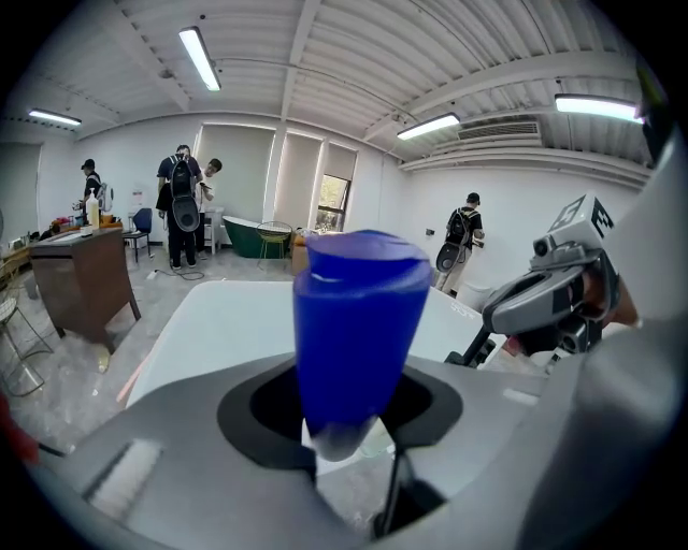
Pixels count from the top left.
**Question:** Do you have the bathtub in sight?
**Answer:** yes

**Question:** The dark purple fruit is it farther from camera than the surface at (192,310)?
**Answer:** I can't spot any dark purple fruit.

